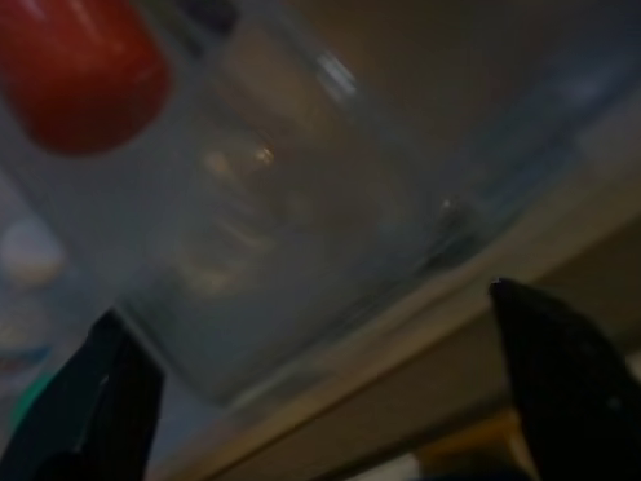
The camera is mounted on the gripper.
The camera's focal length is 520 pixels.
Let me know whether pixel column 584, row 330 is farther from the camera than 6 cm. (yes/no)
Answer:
Yes
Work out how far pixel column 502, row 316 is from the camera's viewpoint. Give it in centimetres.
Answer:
Estimated at 10.5 cm.
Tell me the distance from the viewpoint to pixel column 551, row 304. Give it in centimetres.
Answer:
Somewhere near 9.4 cm.
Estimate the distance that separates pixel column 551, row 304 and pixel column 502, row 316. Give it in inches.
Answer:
Roughly 0.5 in in a straight line.
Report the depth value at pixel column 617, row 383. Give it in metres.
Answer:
Somewhere near 0.076 m.
